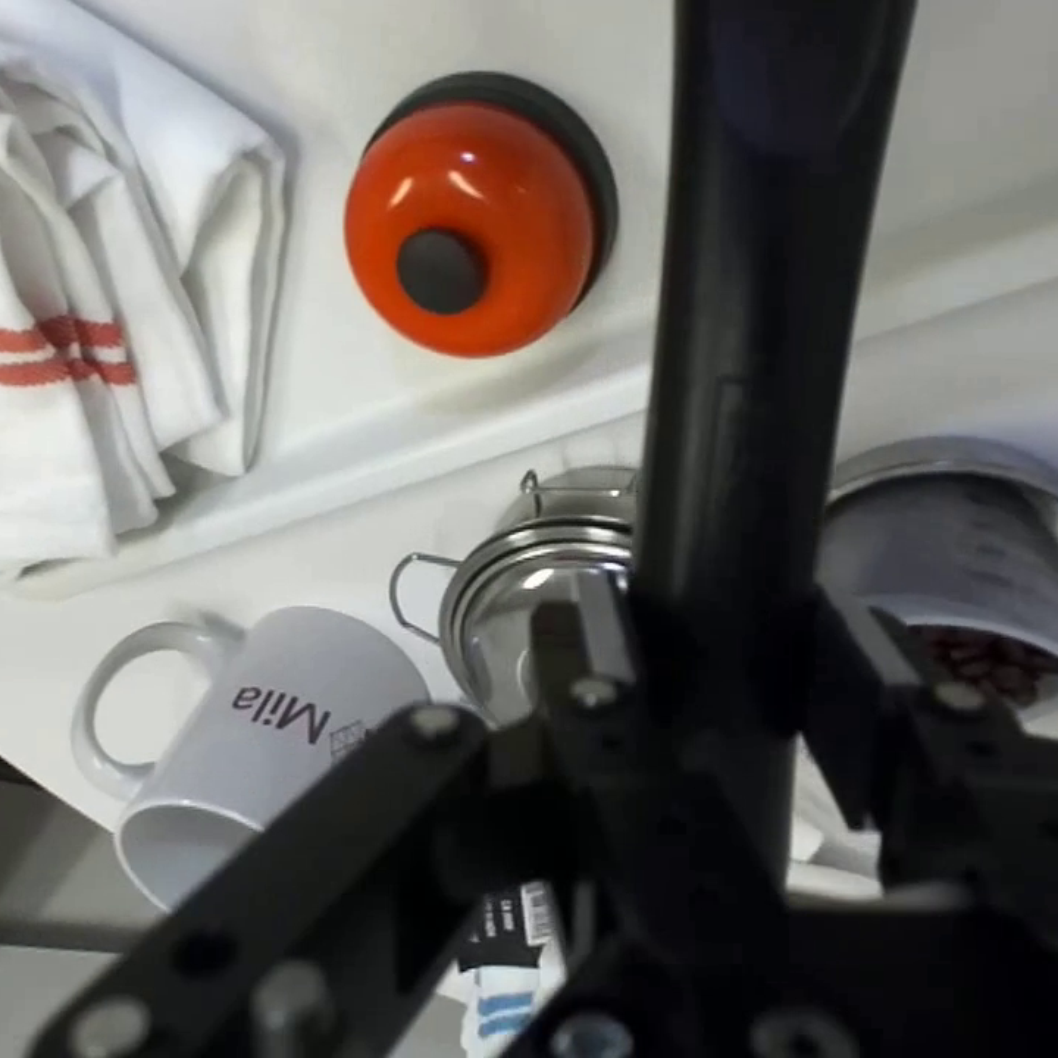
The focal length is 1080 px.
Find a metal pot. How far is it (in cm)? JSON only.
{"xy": [562, 534], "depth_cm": 30.8}
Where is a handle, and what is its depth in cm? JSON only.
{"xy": [209, 641], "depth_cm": 40.5}
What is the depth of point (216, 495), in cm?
36.6
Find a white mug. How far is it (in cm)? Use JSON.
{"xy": [313, 678], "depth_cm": 37.4}
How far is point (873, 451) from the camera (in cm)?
30.1
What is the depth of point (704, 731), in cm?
15.8
